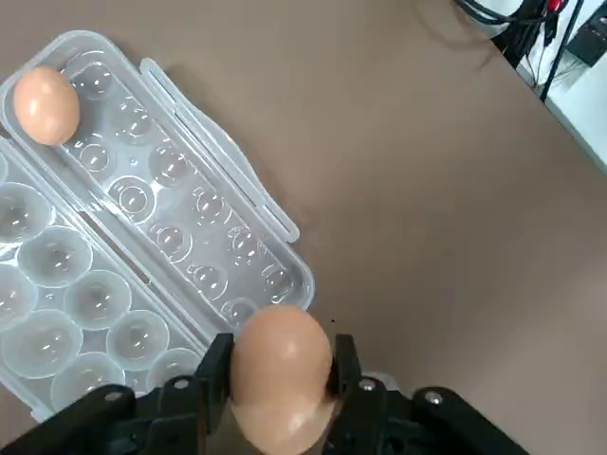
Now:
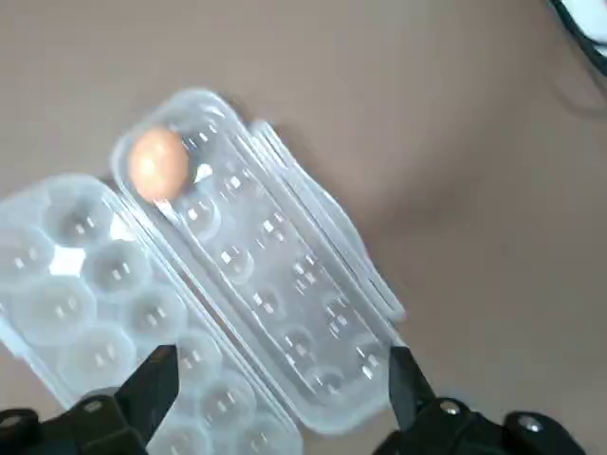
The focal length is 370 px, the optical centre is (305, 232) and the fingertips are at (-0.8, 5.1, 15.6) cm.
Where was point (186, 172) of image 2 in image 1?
[79, 114]
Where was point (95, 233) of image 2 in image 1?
out of view
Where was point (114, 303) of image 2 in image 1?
[16, 250]
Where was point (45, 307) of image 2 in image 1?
out of view
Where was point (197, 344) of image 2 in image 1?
[105, 284]
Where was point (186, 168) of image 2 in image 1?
[78, 110]
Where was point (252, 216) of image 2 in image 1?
[151, 155]
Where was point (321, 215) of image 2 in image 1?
[213, 146]
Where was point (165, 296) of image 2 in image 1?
[71, 241]
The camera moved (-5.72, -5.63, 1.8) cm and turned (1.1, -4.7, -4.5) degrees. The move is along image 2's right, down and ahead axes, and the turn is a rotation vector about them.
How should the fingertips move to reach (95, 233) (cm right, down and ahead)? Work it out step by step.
In image 1: out of view, so can't triangulate
Depth by eye ≈ 29.7 cm
Right of the camera = (x - centre x) × depth / focal length = (95 - 305) × 29.7 / 370 = -16.9 cm
Down from the camera = (y - centre y) × depth / focal length = (233 - 232) × 29.7 / 370 = 0.1 cm
From the fingertips = (right, down, depth) - fingertips = (-16.9, 0.1, 29.7) - (-0.8, 5.1, 15.6) = (-16.1, -5.0, 14.1) cm
Between the fingers? no
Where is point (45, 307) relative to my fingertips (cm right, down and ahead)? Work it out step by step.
In image 1: out of view, so can't triangulate
Depth by eye ≈ 27.4 cm
Right of the camera ≈ -19.5 cm
Down from the camera ≈ 5.6 cm
From the fingertips = (right, down, depth) - fingertips = (-19.5, 5.6, 27.4) - (-0.8, 5.1, 15.6) = (-18.7, 0.5, 11.8) cm
Between the fingers? no
